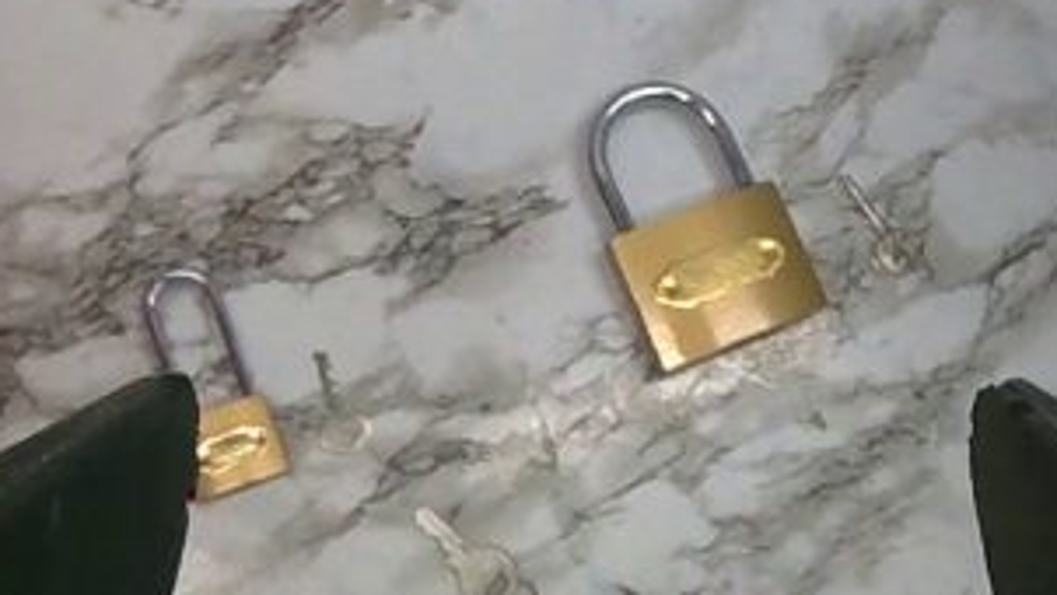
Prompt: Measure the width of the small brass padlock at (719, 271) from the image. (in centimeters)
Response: 6.3 centimeters

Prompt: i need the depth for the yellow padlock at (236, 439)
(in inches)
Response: 16.8 inches

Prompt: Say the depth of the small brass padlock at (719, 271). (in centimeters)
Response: 47.5 centimeters

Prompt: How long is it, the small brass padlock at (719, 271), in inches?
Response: 4.1 inches

